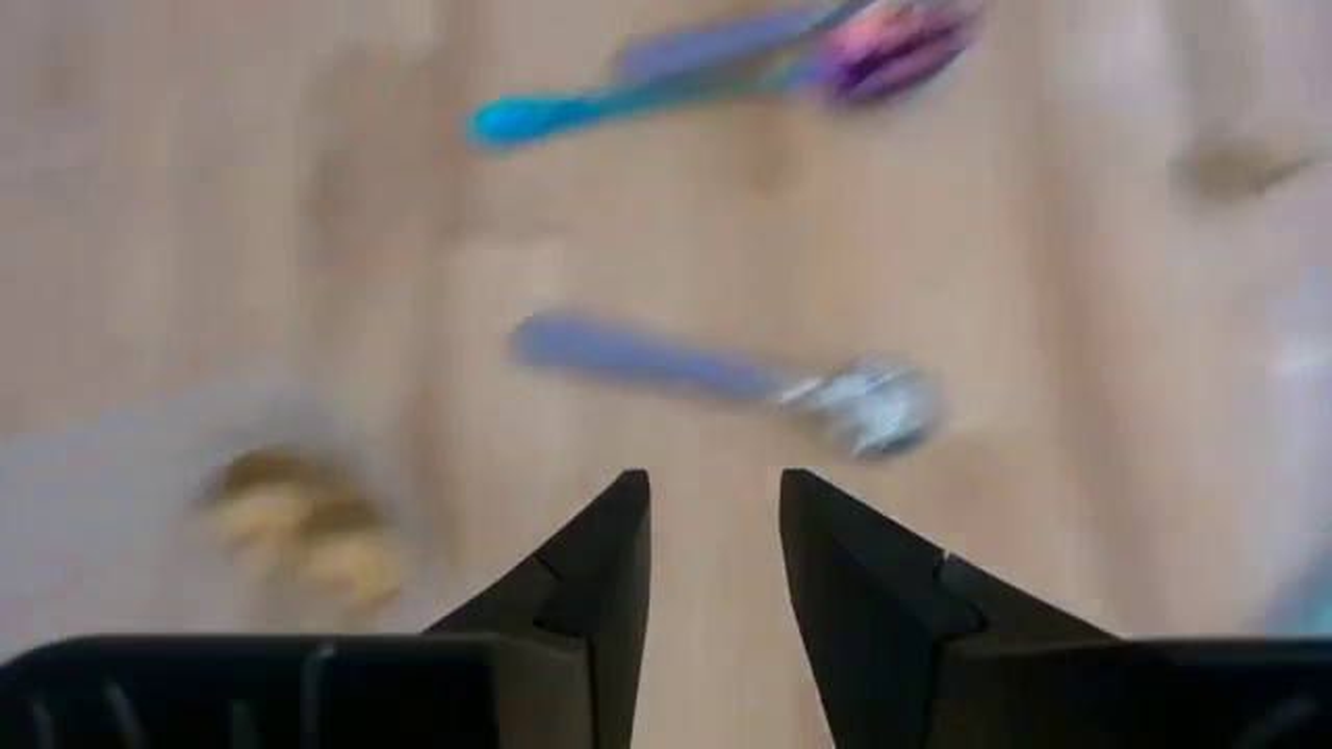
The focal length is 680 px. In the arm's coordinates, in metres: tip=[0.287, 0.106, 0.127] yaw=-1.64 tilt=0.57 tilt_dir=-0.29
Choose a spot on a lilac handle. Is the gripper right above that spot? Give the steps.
Lilac handle: at (567, 342)
Going straight down, the gripper lands at: (635, 503)
Offset right in the picture ≈ -0.026 m
Offset up in the picture ≈ 0.058 m
Picture right, in the arm's axes = (cos(yaw), sin(yaw)) = (cos(-1.64), sin(-1.64)) = (-0.069, -0.998)
Picture up, in the arm's axes = (-sin(yaw), cos(yaw)) = (0.998, -0.069)
Move = offset right · picture right + offset up · picture up = -0.026 · (-0.069, -0.998) + 0.058 · (0.998, -0.069) = (0.060, 0.022) m
Goal = tip + move = (0.287, 0.106) + (0.060, 0.022) = (0.347, 0.128) m
Distance to move = √(0.060² + 0.022²) = 0.064 m
Lined up (within 0.02 m)? 0.064 ≥ 0.02, so no
